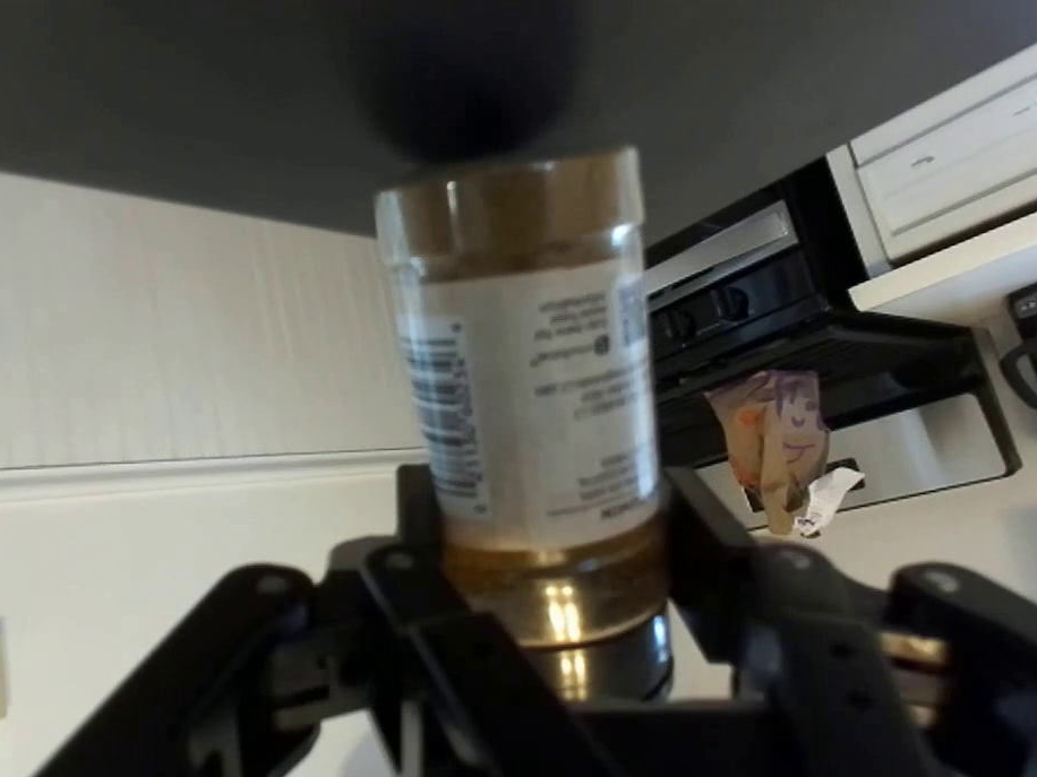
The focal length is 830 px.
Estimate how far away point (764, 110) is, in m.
0.169
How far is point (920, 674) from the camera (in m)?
0.116
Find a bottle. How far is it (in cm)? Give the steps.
Location: (511, 252)
Endpoints: (503, 164), (559, 647)
Apparent size = sqrt((559 - 503)^2 + (647 - 164)^2) = 486 px
Physical size ≈ 7.8 cm
Distance = focal length * physical size / apparent size = 830 * 7.8 / 486 = 13.3 cm
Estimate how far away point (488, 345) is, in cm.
12.9
